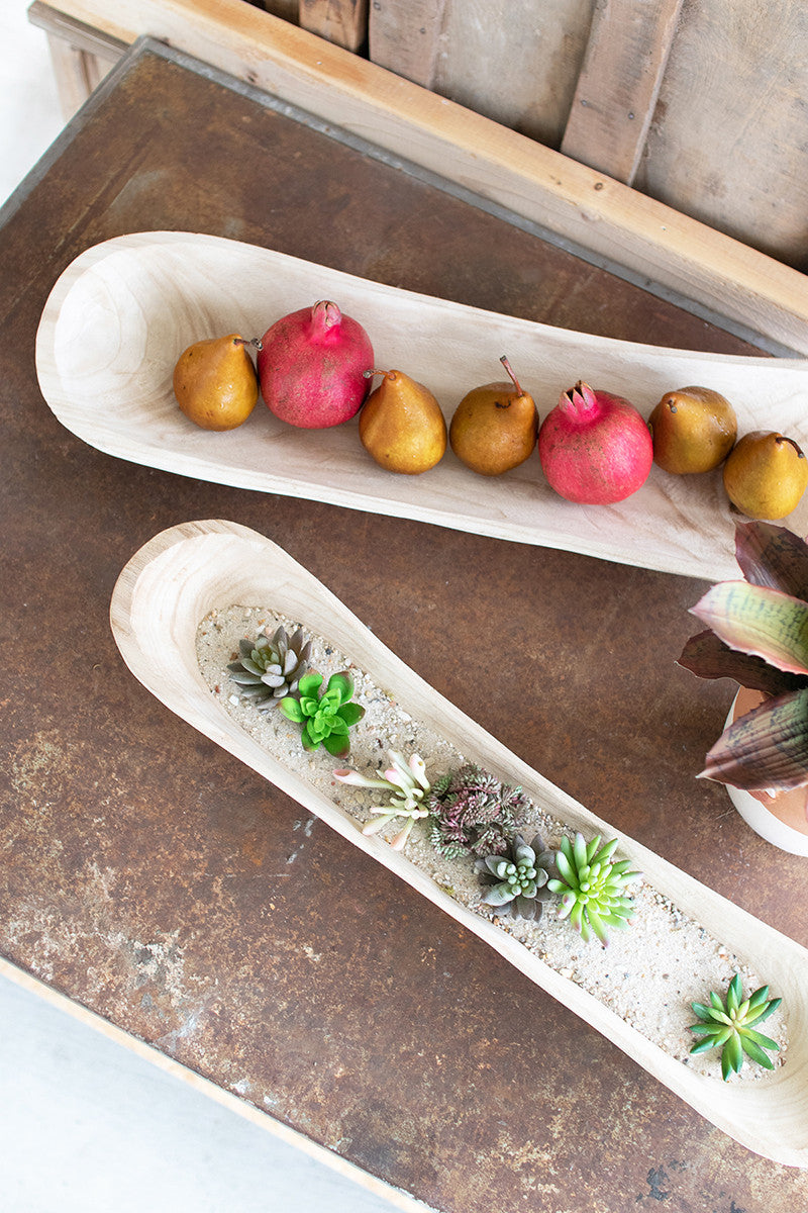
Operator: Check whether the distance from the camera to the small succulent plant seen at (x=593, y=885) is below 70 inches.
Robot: Yes
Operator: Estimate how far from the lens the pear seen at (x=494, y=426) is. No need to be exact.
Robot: 101 centimetres
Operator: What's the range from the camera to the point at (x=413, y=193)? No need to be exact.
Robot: 117 centimetres
